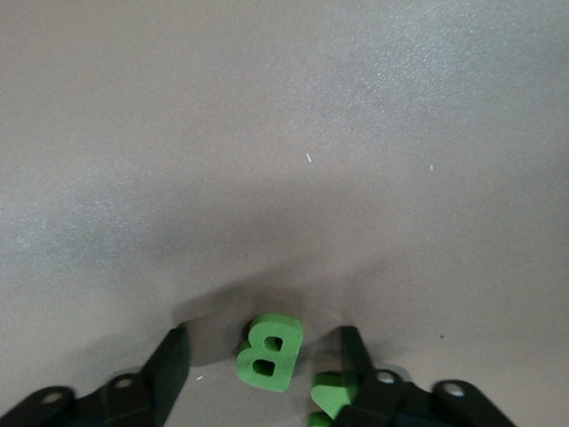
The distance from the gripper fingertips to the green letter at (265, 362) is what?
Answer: About 1.1 centimetres
